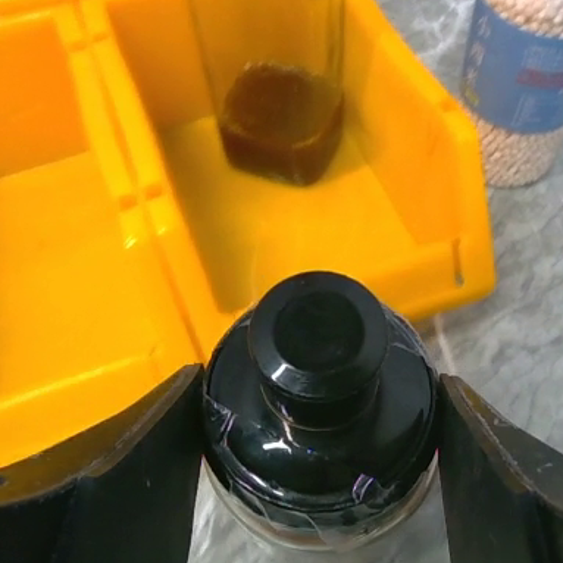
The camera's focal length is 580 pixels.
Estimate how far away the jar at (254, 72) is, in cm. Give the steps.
Physical size ~ 6.8 cm
Opposite edges: (206, 72), (341, 72)
Size in the image = 341 - 206 = 135 px
Distance from the camera = focal length * physical size / size in the image = 580 * 6.8 / 135 = 29.2 cm
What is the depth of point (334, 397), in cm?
10.2
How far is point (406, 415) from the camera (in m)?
0.111
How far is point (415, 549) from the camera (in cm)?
7.8
